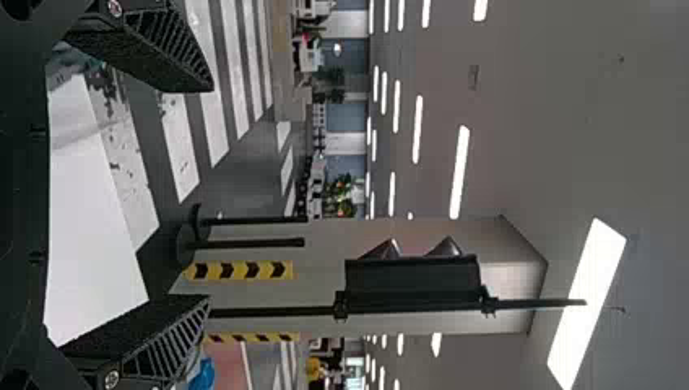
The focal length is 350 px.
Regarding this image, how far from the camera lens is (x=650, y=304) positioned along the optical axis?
175.3cm

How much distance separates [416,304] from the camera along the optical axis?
1804 mm

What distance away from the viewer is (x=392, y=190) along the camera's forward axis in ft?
30.124

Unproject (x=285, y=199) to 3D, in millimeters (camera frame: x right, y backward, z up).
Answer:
(-1302, -7732, -124)

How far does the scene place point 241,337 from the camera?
9.166 ft

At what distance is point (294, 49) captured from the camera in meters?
8.477

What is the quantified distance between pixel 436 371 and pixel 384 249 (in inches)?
177.44

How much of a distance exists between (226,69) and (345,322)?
9.079ft

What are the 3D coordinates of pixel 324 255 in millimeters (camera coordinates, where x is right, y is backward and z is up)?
(-159, -2746, -487)

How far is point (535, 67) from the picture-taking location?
8.938 ft

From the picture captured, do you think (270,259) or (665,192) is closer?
(665,192)

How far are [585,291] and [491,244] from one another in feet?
2.512

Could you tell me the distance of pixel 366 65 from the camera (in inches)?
527.77

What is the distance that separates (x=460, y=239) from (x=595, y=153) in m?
1.177

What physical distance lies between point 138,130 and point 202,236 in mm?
1092

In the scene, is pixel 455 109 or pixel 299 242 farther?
pixel 455 109

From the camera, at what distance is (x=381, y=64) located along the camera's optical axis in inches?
432.11

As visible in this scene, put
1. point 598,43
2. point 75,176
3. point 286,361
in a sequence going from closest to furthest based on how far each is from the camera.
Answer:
1. point 75,176
2. point 598,43
3. point 286,361

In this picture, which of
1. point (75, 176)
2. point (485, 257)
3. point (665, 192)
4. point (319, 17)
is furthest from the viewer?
point (319, 17)

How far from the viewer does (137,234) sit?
198.1 centimetres

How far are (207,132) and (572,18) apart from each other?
2.877 metres

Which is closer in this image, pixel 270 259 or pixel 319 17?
pixel 270 259

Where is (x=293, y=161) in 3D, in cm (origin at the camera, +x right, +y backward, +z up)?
(-132.3, -910.1, 81.8)
